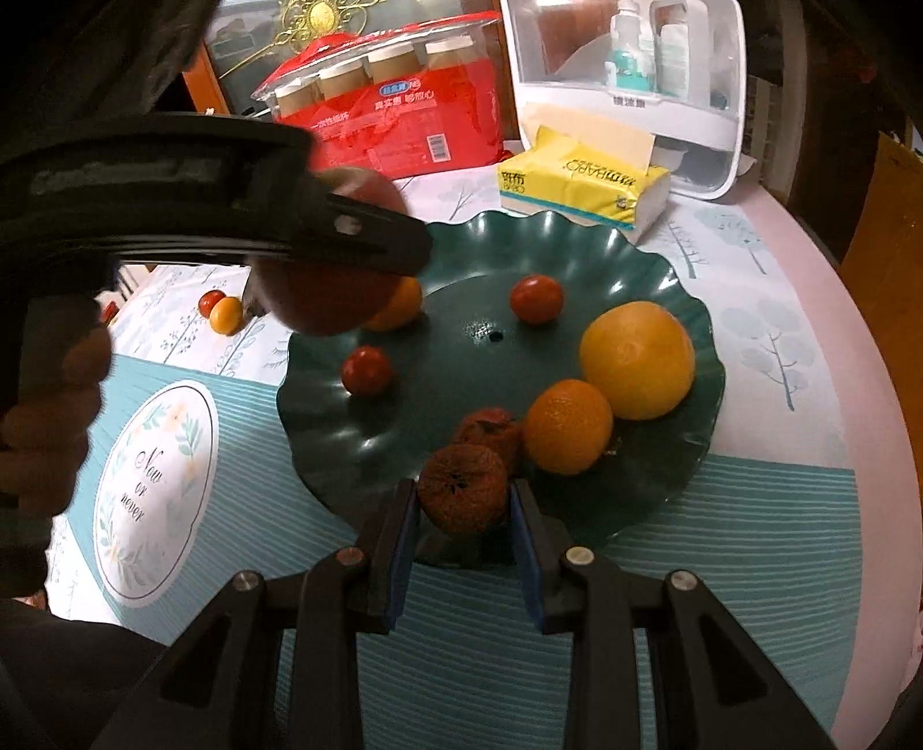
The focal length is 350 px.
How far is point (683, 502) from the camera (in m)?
0.131
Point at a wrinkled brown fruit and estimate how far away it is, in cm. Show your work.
Position in the image: (462, 483)
Edges: (462, 444), (462, 535)
Size in the image = 535 - 444 = 91 px
Actual size ≈ 3.0 cm
Distance from the camera = focal length · actual size / size in the image = 350 · 3.0 / 91 = 11.5 cm
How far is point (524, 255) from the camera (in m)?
0.231
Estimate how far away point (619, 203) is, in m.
0.212
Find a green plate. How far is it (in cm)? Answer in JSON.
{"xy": [466, 357], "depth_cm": 19.1}
